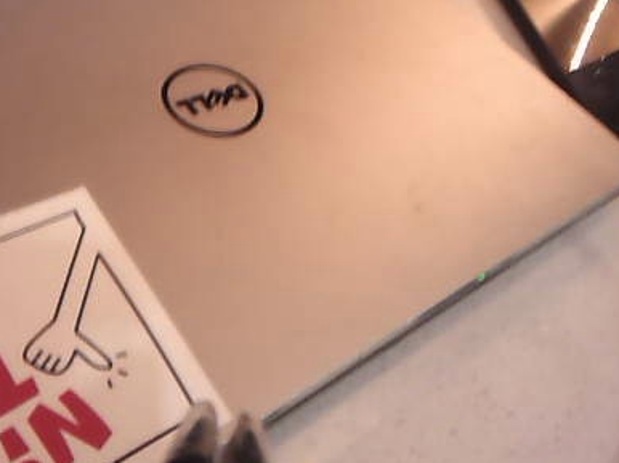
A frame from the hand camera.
Would a 0.08 meters advance of the TCP along its approach vector fall short of the closed silver-grey laptop seen at [169, 135]? Yes or no?
=> Yes
Which direction and how far sideways to align the fingertips with the closed silver-grey laptop seen at [169, 135]? Measure in meters. Leave out the unit. Positive means right.
=> -0.038
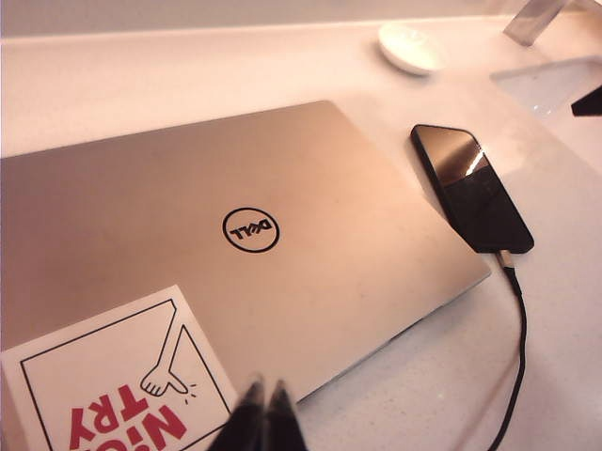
Would a 0.2 meters advance of the TCP along its approach vector fall short of the white sticker seen at [113, 385]? Yes or no?
=> No
Which direction and how far sideways to align the fingertips with the white sticker seen at [113, 385]? Measure in meters. Leave out the unit. Use signs: + is right.
=> -0.088
